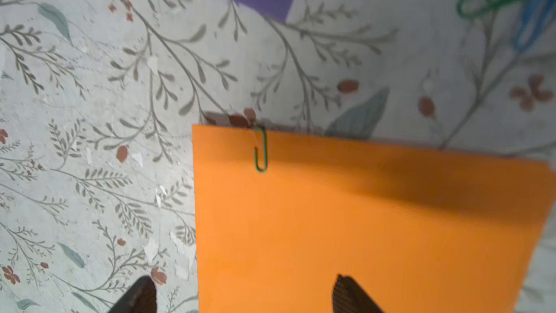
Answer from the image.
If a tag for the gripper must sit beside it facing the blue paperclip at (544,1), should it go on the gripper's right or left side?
Right

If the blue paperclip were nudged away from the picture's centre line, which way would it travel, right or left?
Right

